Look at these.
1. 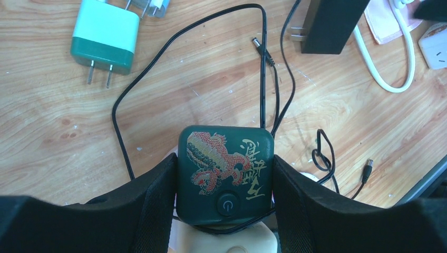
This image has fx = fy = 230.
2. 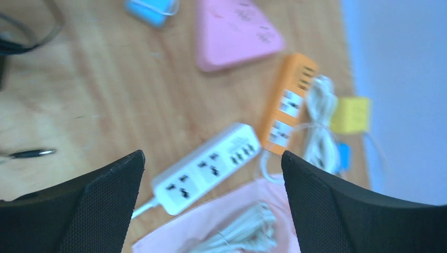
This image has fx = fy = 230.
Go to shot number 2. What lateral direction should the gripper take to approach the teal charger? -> Left.
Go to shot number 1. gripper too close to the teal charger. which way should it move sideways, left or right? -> Right.
